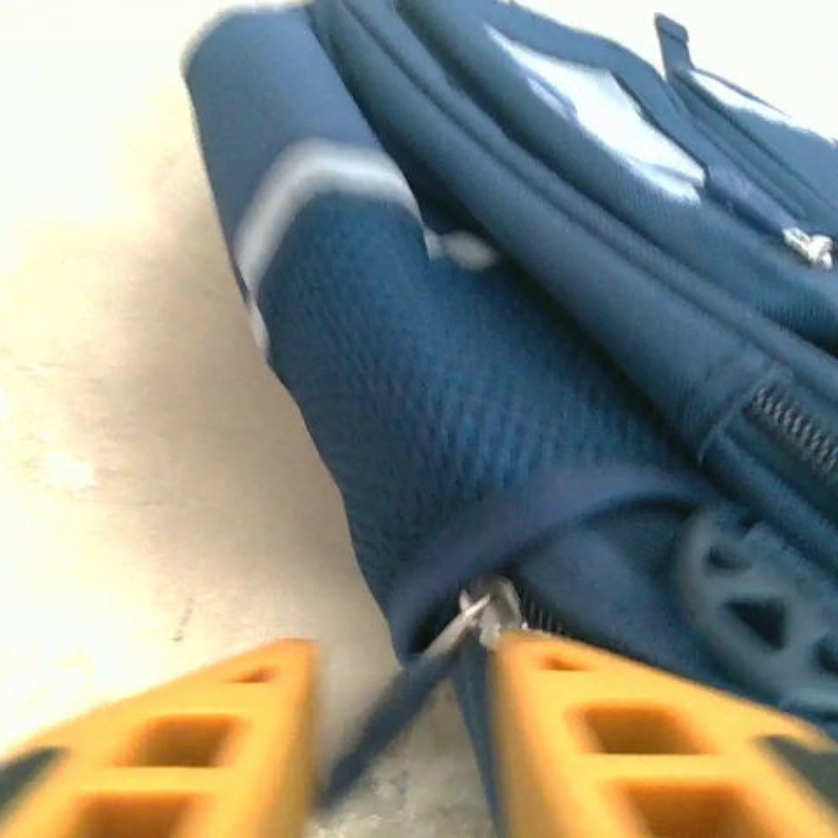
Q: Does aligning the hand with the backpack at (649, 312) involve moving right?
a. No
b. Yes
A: b.
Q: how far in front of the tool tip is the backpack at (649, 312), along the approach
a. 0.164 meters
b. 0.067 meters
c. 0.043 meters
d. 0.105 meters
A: c.
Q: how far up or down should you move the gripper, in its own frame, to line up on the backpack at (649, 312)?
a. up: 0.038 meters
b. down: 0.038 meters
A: a.
